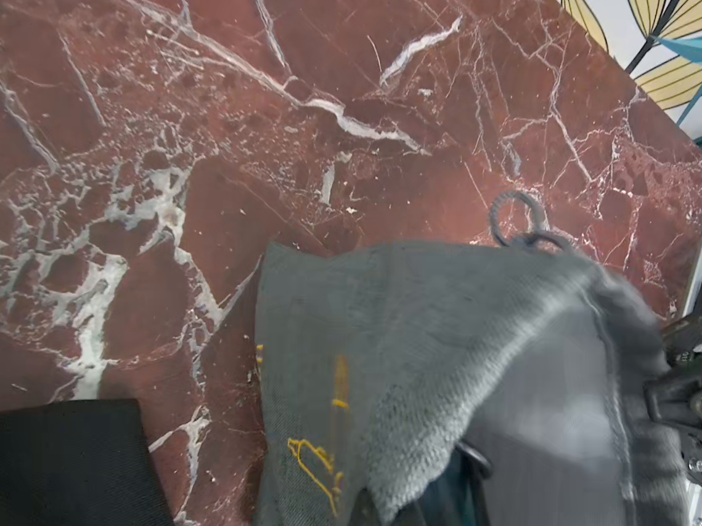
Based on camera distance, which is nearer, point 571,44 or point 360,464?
point 360,464

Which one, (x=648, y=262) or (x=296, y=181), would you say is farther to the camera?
(x=648, y=262)

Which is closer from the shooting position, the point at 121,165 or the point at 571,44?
the point at 121,165

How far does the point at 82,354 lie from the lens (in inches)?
10.51

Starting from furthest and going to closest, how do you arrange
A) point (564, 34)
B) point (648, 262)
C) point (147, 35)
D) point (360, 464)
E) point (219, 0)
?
1. point (564, 34)
2. point (648, 262)
3. point (219, 0)
4. point (147, 35)
5. point (360, 464)

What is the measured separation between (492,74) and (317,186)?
0.224 metres

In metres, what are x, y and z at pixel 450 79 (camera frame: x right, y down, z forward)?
(0.097, -0.165, 0.395)

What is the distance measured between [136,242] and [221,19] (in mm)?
181

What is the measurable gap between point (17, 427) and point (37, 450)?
14 millimetres

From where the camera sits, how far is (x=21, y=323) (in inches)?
10.33

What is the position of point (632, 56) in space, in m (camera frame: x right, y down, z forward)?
(0.371, -0.254, 0.518)

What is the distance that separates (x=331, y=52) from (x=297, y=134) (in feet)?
0.271

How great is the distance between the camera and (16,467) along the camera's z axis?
192mm

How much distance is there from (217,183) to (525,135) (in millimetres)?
296

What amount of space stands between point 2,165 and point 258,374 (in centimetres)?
20.0

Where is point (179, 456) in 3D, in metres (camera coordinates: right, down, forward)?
(-0.106, 0.114, 0.269)

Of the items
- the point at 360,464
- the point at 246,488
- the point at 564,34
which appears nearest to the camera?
the point at 360,464

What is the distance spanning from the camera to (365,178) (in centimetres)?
34.6

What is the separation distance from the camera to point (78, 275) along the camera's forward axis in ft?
0.904

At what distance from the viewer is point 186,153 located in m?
0.310

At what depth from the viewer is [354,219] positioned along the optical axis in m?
0.335

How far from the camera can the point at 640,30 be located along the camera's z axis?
1.614ft

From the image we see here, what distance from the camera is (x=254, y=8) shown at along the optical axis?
1.154 feet
